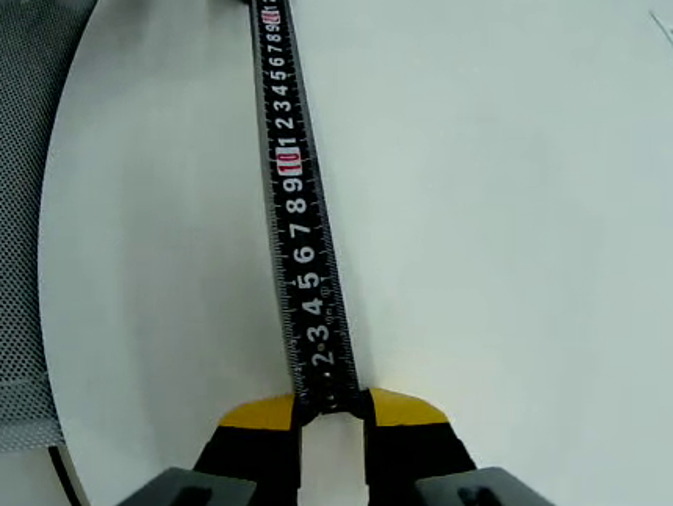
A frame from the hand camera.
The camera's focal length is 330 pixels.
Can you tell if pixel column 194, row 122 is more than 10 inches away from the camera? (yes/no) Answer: No
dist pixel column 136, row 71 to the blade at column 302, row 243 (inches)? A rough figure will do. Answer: 7 inches
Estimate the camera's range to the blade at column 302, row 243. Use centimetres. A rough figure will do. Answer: I'd estimate 13 centimetres.
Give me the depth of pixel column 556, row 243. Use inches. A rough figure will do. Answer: Looks like 5 inches.
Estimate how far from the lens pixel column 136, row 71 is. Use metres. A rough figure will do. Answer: 0.17 metres, roughly.
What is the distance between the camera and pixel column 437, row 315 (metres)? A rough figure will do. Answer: Its depth is about 0.13 metres.
